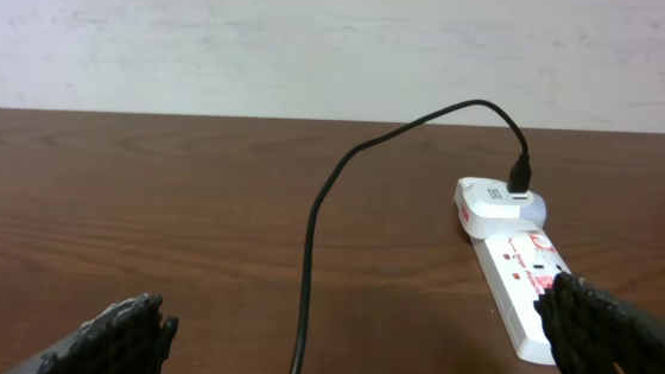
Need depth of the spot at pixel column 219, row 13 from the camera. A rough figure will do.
551 millimetres
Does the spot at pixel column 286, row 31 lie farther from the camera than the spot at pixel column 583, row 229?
Yes
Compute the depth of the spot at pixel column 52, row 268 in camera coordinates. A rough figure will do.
337 millimetres
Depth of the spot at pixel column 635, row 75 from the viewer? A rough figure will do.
561 millimetres
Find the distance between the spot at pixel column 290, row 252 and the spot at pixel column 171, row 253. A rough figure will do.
109 millimetres
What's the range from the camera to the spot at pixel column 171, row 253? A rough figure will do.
357 millimetres
